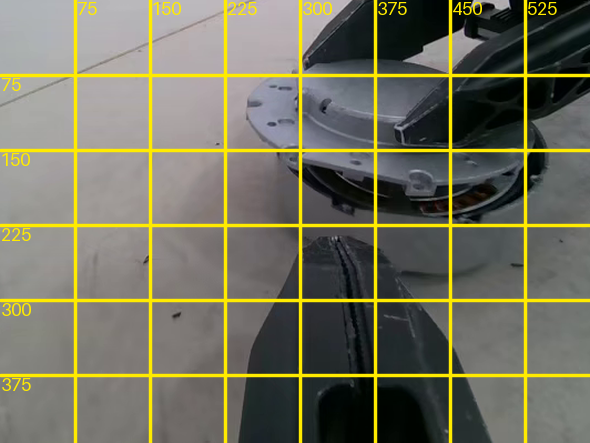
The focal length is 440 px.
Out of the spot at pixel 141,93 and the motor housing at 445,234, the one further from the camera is the spot at pixel 141,93.
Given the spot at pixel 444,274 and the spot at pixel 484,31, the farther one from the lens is the spot at pixel 484,31.
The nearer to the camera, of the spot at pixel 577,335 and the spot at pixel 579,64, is the spot at pixel 579,64.
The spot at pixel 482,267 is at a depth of 14.9 centimeters.
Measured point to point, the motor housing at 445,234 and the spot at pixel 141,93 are 19.3 centimeters apart.
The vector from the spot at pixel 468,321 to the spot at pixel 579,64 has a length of 7.8 centimeters.
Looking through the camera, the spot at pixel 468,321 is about 13.4 centimeters away.
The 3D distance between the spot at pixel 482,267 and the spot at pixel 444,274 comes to 1.7 centimeters.
